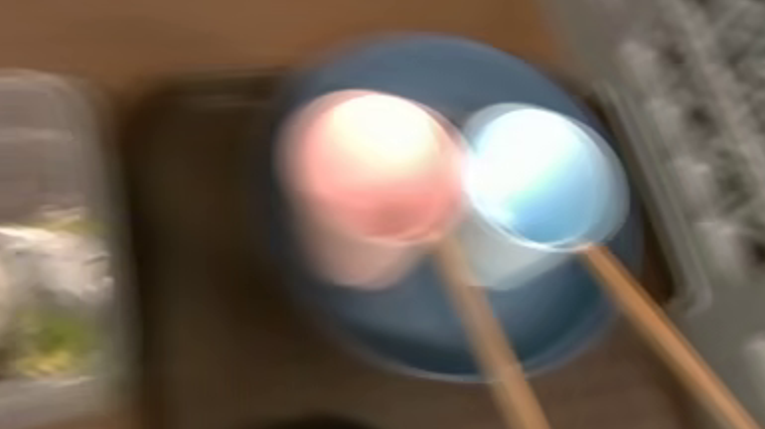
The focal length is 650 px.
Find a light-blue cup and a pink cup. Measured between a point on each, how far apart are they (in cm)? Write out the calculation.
Light-blue cup: at (545, 181), depth ~ 33.6 cm
Pink cup: at (368, 145), depth ~ 30.8 cm
Difference across the image ~ 9.1 cm
Depth difference = 33.6 - 30.8 = 2.8 cm
Distance = sqrt(difference across the image**2 + depth difference**2) = sqrt(9.1**2 + 2.8**2) = 9.5 cm
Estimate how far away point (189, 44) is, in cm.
39.4
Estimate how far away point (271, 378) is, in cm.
33.2
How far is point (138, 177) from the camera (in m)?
0.354
